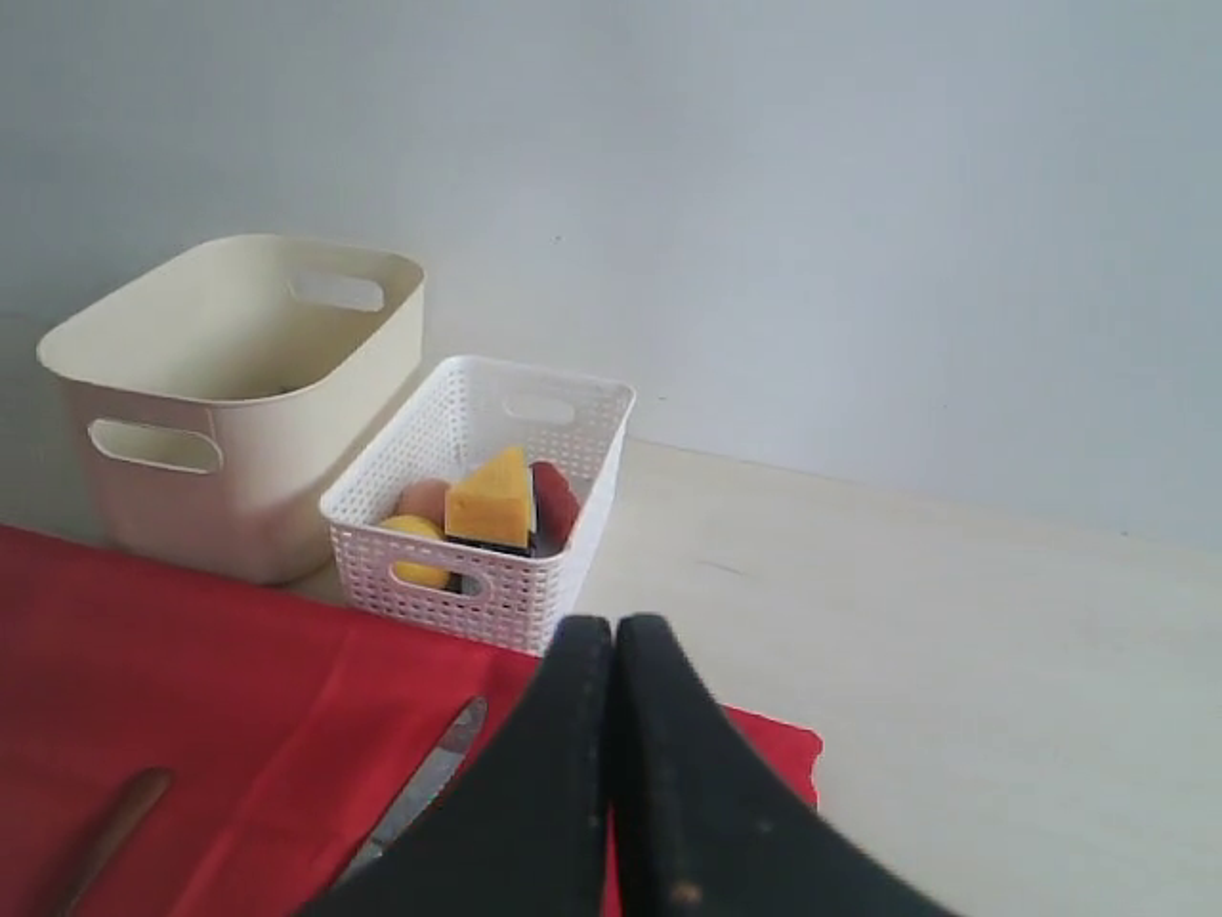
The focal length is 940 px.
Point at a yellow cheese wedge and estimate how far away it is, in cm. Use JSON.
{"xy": [489, 507], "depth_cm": 55.5}
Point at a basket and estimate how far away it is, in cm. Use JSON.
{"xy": [482, 405], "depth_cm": 71.4}
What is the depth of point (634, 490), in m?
0.725
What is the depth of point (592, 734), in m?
0.087
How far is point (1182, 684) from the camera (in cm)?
58.7
